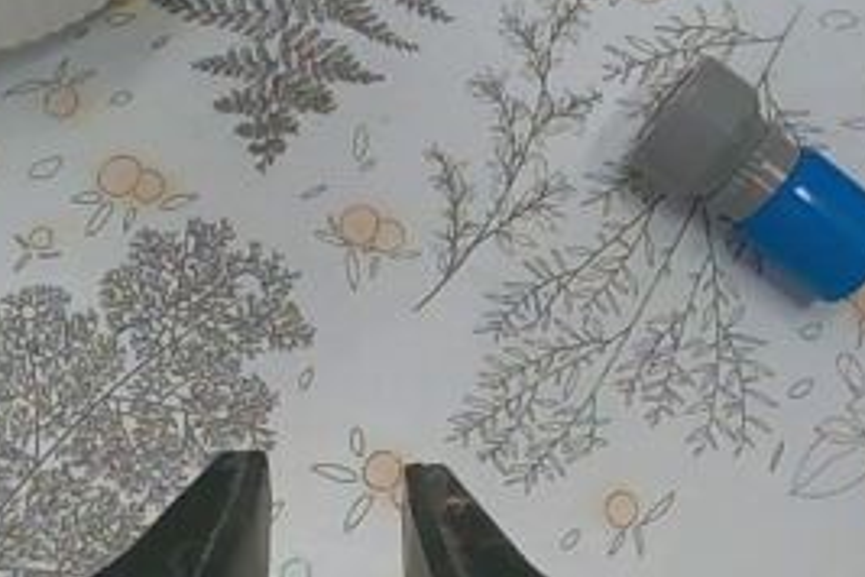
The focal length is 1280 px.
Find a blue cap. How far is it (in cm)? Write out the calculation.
Pixel: (818, 225)
Opposite edges: (788, 271), (859, 186)
Size in pixels = √((859 − 788)² + (271 − 186)²) = 111 px
Physical size ≈ 2.6 cm
Depth = focal length × physical size ÷ size in pixels = 1280 × 2.6 ÷ 111 = 30.0 cm
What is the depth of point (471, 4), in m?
0.334
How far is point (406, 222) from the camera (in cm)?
31.7
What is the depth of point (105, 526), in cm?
29.1
